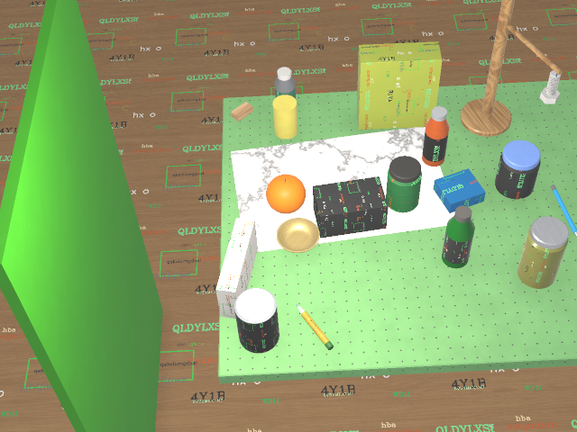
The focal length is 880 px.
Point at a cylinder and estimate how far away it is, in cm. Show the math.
Location: (285, 116)
Edge pixels: (283, 94), (287, 138)
Span in the image = √((287 − 283)² + (138 − 94)²) = 44 px
Physical span ≈ 9.7 cm
Distance = focal length × physical span ÷ span in the image = 880 × 9.7 ÷ 44 = 194.0 cm
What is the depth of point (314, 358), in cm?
157.7
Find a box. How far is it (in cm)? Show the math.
Location: (459, 190)
Edge pixels: (439, 197), (479, 183)
Span in the image = √((479 − 439)² + (197 − 183)²) = 42 px
Physical span ≈ 8.6 cm
Distance = focal length × physical span ÷ span in the image = 880 × 8.6 ÷ 42 = 180.2 cm
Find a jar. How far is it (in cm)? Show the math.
Location: (403, 184)
Edge pixels: (401, 212), (406, 155)
Span in the image = √((406 − 401)² + (212 − 155)²) = 57 px
Physical span ≈ 11.7 cm
Distance = focal length × physical span ÷ span in the image = 880 × 11.7 ÷ 57 = 180.6 cm
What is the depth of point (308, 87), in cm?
332.1
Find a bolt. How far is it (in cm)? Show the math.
Location: (551, 89)
Edge pixels: (546, 102), (559, 75)
Span in the image = √((559 − 546)² + (102 − 75)²) = 30 px
Physical span ≈ 5.9 cm
Distance = focal length × physical span ÷ span in the image = 880 × 5.9 ÷ 30 = 173.1 cm
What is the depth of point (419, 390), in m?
2.514
